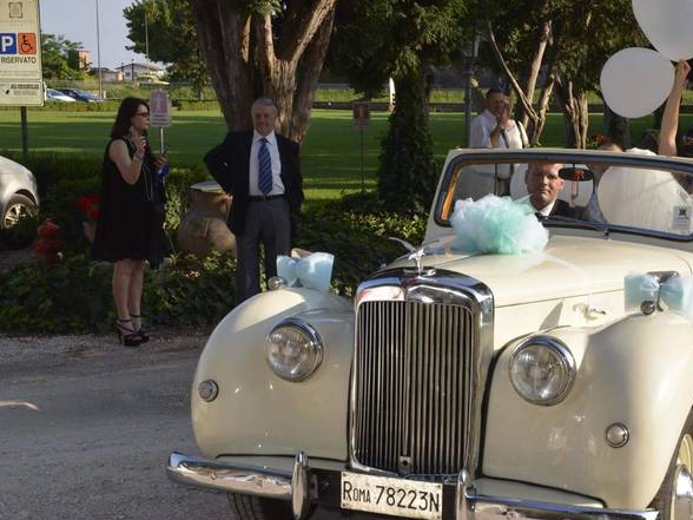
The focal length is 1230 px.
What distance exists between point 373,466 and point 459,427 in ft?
1.33

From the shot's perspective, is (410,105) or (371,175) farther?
(371,175)

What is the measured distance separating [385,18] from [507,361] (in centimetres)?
972

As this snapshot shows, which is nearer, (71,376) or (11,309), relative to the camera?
(71,376)

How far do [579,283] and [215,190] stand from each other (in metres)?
7.87

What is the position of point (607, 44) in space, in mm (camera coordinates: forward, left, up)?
(18692, -4000, 3309)

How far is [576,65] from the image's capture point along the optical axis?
63.9 ft

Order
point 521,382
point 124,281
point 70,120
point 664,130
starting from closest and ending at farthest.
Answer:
point 521,382, point 664,130, point 124,281, point 70,120

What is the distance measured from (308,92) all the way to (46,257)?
3470mm

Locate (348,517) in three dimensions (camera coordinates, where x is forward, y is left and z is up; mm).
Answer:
(5487, -8, -1148)

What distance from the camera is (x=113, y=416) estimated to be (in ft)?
25.8

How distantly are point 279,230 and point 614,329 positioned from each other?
5.23 meters

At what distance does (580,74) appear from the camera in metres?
19.9

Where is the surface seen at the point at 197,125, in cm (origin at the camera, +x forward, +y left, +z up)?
(5455, 652, 589)

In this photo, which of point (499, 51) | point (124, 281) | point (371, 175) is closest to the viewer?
point (124, 281)

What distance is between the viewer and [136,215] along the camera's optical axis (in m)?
9.75

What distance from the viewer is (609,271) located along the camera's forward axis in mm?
5378

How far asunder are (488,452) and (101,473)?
8.72 ft

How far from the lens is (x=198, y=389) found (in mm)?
5155

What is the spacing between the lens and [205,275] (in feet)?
37.7

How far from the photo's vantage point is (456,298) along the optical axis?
15.3ft

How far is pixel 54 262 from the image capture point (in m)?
11.7

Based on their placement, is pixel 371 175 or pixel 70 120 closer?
pixel 371 175
